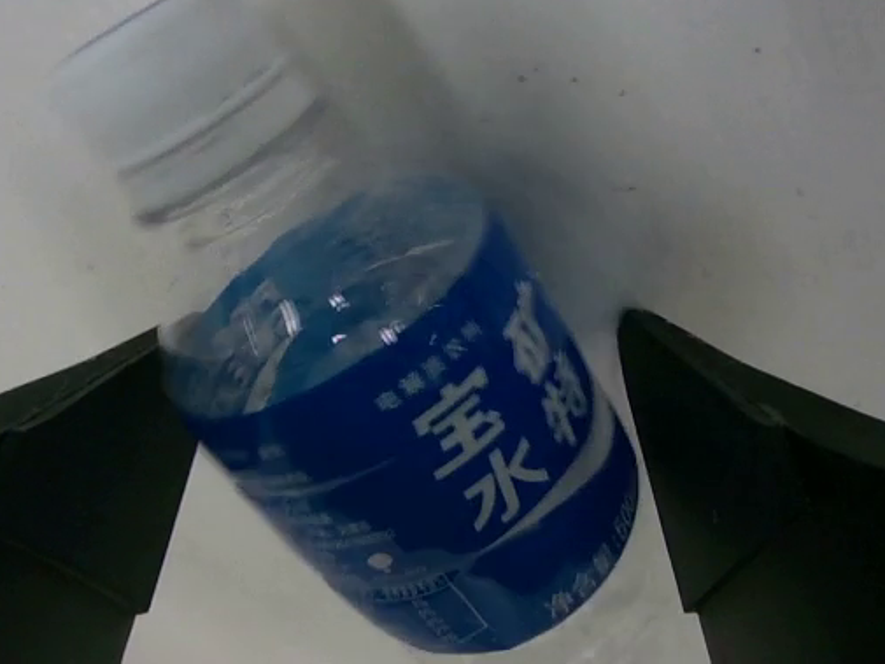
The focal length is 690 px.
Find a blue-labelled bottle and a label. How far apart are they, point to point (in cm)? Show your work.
Blue-labelled bottle: at (374, 361), depth ≈ 9.1 cm
Label: at (451, 479), depth ≈ 9.8 cm
Difference in the image plane ≈ 2.1 cm
Depth difference = 9.8 − 9.1 = 0.7 cm
Total distance = √(difference in the image plane² + depth difference²) = √(2.1² + 0.7²) = 2.2 cm
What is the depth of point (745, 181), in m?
0.13
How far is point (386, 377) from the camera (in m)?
0.09
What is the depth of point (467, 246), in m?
0.10
